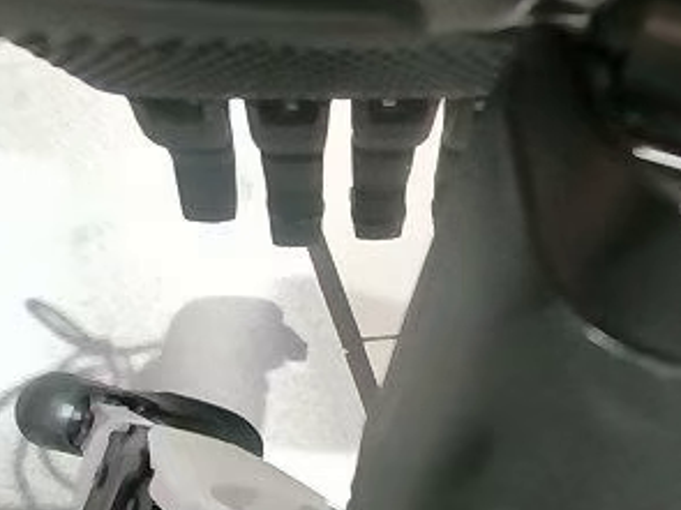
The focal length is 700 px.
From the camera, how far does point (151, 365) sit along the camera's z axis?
0.62m

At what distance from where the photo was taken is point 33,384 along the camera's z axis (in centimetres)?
57.6

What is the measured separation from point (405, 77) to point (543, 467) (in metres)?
0.04

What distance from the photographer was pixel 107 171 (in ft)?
2.06

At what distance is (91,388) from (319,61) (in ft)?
1.76

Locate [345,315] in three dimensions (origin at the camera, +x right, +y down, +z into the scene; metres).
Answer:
(0.005, 0.057, 0.638)

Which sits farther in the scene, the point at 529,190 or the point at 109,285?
the point at 109,285

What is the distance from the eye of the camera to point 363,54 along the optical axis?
0.07 meters

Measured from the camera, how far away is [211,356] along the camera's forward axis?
2.103 feet

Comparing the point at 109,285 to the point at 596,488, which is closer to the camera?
the point at 596,488

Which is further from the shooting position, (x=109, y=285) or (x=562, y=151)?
(x=109, y=285)

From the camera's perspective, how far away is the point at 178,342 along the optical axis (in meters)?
0.63

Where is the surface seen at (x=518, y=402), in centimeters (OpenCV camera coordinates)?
(1.3, 1.1, 5.1)

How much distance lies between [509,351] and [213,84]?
0.158 ft

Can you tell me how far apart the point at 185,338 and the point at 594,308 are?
61.3 centimetres

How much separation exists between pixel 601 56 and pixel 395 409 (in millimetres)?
34

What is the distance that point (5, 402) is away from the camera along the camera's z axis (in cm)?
57.6

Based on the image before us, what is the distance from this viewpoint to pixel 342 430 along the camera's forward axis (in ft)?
2.25

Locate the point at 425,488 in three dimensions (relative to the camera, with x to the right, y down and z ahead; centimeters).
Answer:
(0.7, 2.0, 6.0)

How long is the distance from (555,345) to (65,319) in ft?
1.99

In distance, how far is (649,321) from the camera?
0.145 ft
